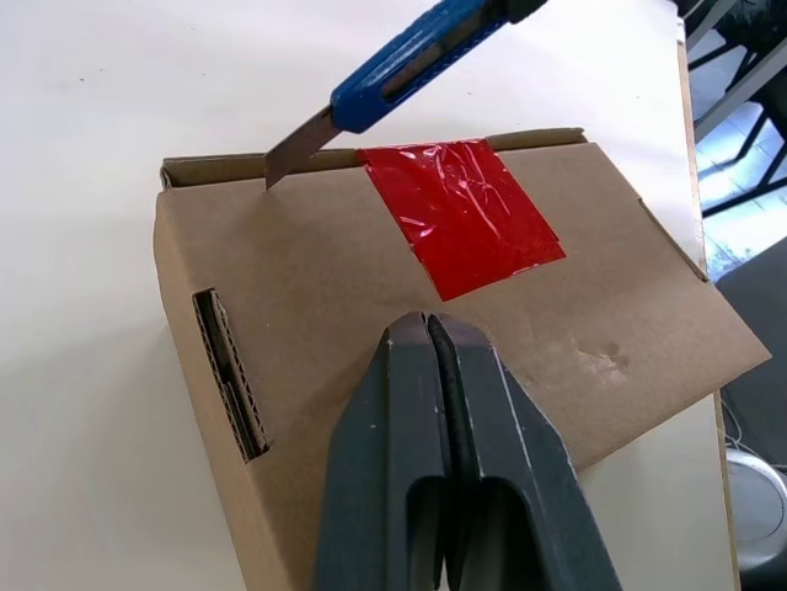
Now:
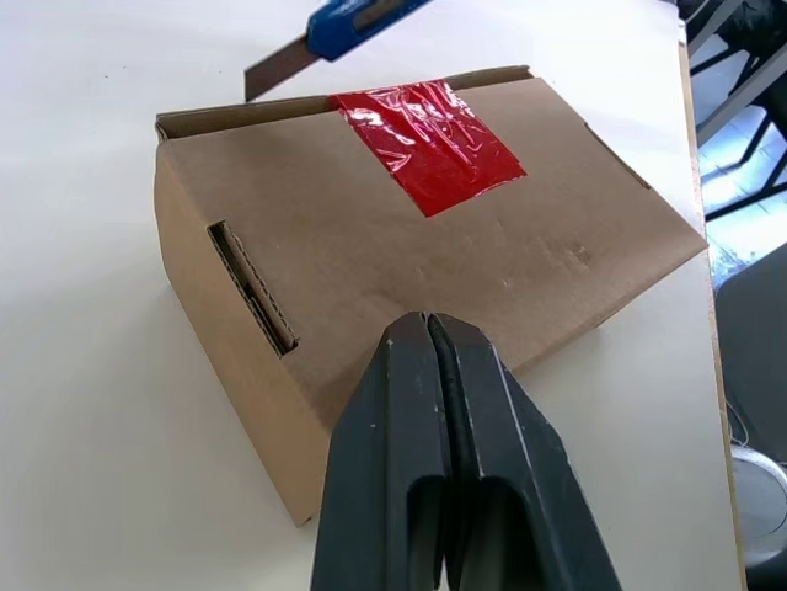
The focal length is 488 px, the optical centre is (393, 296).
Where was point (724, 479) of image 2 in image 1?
[723, 489]
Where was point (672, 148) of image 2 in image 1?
[670, 151]
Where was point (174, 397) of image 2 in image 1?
[170, 412]
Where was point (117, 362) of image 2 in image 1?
[112, 377]
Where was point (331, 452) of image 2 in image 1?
on the gripper
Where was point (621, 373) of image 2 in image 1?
hidden
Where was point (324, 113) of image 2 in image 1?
moved
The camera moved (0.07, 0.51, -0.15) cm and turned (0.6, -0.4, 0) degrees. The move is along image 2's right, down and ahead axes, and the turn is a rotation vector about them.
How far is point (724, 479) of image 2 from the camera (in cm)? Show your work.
Same point in image 1: (723, 489)
Lens distortion: small
Corrected for the turn = (723, 489) rotated by (-0.6, 0.4, 0) degrees = (729, 496)
Parallax in y = 496 - 479 = 17 px
Pixels from centre = 496 - 296 = 200 px
Depth = (focal length × move down - pixels from centre × move ahead) / parallax = (488 × 0.51 - 200 × (-0.15)) / 17 = (248.88 - (-30)) / 17 = 278.88 / 17 = 16.4 cm
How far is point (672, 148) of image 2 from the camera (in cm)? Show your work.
Same point in image 1: (670, 151)
Lens distortion: small
Corrected for the turn = (670, 151) rotated by (-0.6, 0.4, 0) degrees = (674, 156)
Parallax in y = 156 - 148 = 8 px, too small to triangulate
Estimated depth ≈ 28.1 cm
